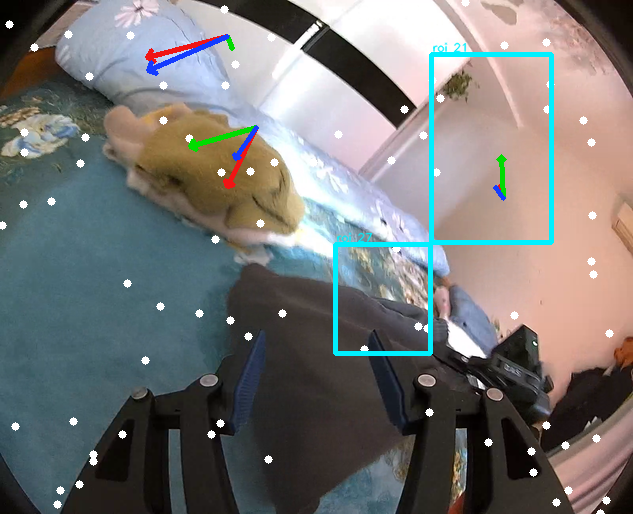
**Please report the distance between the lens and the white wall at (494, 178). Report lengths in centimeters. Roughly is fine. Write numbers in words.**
one hundred ninety-five centimetres

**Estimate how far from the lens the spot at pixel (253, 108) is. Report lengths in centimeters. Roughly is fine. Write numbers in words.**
seventy-eight centimetres

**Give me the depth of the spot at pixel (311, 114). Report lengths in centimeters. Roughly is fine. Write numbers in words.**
one hundred fifty-two centimetres

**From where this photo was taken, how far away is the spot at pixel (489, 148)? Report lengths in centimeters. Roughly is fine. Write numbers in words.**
two hundred one centimetres

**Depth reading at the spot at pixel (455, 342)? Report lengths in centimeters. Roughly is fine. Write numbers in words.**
sixty-two centimetres

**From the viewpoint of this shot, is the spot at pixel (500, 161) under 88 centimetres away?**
no

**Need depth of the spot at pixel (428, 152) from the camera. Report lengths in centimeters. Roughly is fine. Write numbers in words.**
two hundred seventy-eight centimetres

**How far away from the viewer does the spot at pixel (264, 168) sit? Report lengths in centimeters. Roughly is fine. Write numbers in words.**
twenty-nine centimetres

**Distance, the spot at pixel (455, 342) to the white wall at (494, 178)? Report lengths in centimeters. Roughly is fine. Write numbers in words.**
two hundred thirty-five centimetres

